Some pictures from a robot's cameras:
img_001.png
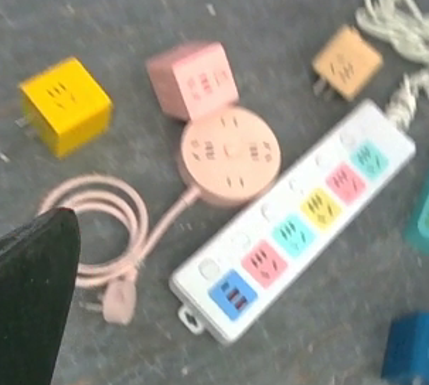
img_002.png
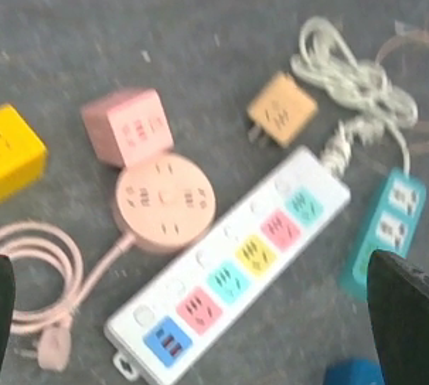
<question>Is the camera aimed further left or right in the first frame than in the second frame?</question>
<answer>left</answer>
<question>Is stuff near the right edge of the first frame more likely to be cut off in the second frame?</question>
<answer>no</answer>
